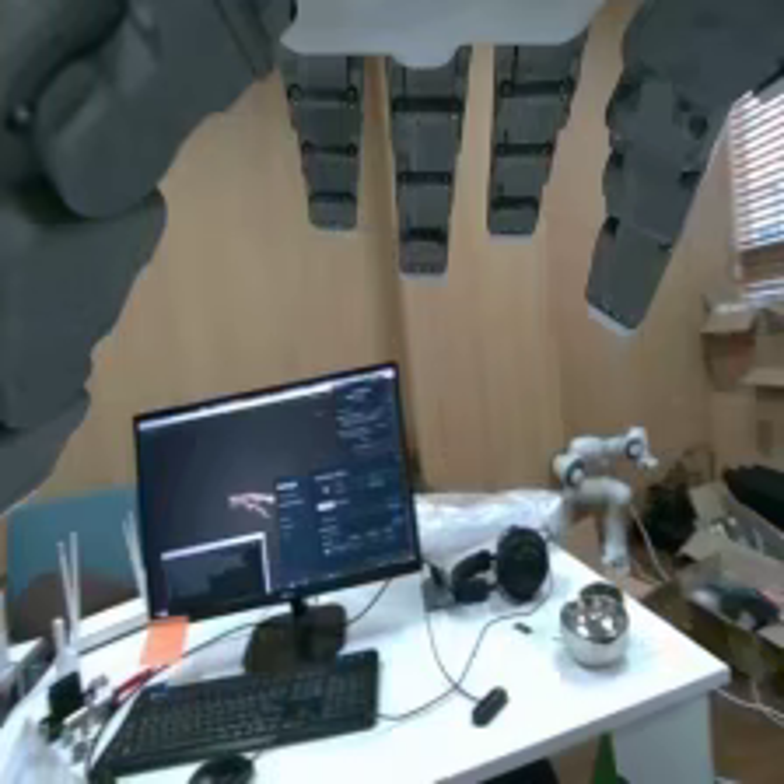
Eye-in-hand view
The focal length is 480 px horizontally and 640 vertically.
Measured end to end, the monitor is approximately 532 millimeters.
The camera sees the monitor at a depth of 966 millimeters.
